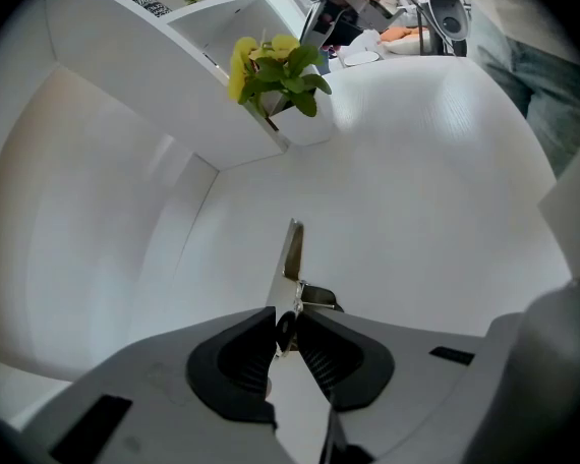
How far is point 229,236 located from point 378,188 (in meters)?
0.206

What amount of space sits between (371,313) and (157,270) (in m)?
0.387

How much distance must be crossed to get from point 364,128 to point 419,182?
10.0cm

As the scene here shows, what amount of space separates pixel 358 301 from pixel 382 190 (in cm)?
10.0

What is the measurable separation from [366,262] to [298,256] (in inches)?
2.55

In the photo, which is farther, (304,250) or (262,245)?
(262,245)

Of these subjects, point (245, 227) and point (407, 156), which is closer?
point (407, 156)

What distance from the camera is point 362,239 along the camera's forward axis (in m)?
0.126

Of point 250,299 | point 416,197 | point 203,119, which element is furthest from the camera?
point 203,119

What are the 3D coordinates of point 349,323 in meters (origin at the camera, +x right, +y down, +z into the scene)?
(0.033, 0.050, 0.075)

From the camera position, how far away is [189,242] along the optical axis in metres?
0.296

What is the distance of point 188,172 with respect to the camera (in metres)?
0.294

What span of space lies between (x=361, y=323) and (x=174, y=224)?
367 millimetres

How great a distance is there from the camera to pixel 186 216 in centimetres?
30.3

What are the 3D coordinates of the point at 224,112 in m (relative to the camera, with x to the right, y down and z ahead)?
(-0.089, -0.166, 0.170)

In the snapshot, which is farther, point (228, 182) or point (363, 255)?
point (228, 182)

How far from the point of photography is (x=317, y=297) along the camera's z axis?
0.425 feet

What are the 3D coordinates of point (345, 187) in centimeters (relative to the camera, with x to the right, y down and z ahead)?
(5.7, -4.6, 15.1)

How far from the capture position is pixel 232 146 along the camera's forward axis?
24.3cm

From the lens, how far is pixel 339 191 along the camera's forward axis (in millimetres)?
154

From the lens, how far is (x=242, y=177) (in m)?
0.268

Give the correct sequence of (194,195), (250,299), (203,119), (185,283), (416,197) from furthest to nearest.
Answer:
1. (194,195)
2. (185,283)
3. (203,119)
4. (250,299)
5. (416,197)

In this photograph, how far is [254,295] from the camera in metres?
0.166
